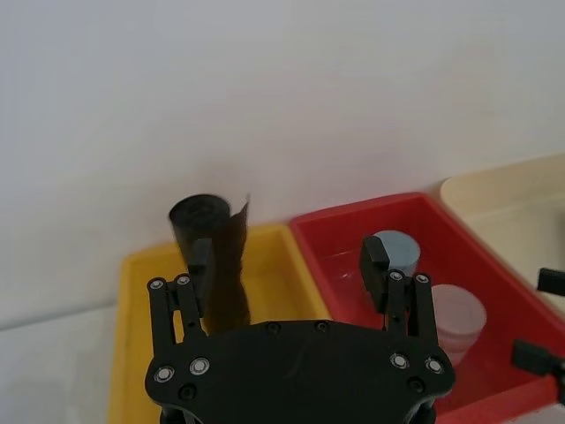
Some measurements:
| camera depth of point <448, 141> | 43.9 centimetres. |
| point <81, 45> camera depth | 24.8 centimetres. |
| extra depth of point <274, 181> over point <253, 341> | 26.9 centimetres. |
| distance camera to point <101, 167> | 30.5 centimetres. |
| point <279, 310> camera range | 39.6 centimetres. |
